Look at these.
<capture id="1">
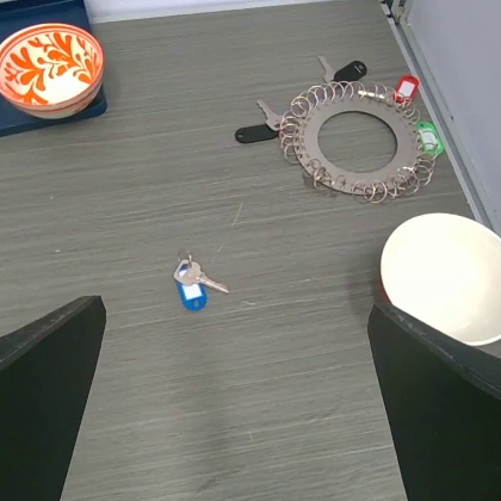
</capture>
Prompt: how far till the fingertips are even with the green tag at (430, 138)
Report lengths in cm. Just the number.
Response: 34.3

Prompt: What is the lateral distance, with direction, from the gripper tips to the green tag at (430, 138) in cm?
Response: right 20.7

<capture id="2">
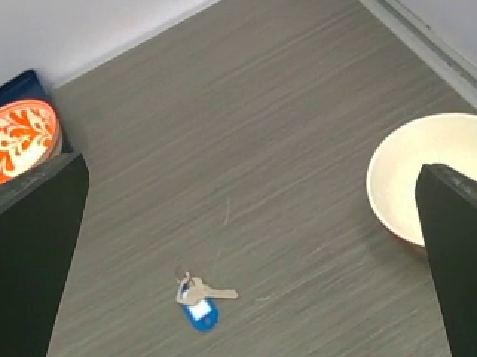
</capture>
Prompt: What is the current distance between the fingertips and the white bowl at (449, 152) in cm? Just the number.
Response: 32.9

